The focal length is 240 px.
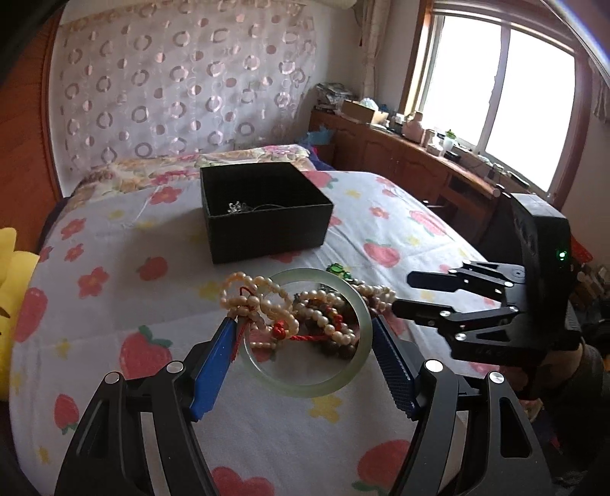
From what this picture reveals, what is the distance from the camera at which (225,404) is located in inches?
5.15

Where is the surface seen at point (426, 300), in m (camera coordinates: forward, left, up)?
(0.234, -0.136, -0.046)

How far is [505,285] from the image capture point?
0.15 m

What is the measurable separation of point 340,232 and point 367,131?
1606 millimetres

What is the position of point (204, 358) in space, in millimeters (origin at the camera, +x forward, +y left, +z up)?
(77, 38, -37)

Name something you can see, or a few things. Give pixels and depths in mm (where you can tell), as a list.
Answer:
- cluttered wooden cabinet [419,160]: 1252 mm
- open black box [267,233]: 225 mm
- pale green jade bangle [305,389]

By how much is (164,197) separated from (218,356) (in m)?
0.32

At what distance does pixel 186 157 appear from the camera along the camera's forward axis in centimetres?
115.9

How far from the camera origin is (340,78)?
185.1cm

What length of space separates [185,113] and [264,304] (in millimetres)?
2065

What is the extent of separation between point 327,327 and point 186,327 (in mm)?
113

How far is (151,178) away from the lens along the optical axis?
0.91 m

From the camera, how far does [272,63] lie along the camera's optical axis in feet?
4.87

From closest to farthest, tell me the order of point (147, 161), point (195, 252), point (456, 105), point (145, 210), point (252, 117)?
point (195, 252) → point (145, 210) → point (147, 161) → point (456, 105) → point (252, 117)

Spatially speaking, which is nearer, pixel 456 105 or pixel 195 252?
pixel 195 252

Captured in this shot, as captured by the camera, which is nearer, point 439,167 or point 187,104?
point 439,167

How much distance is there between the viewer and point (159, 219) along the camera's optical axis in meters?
0.27

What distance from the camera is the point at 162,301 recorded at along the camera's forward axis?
7.11 inches
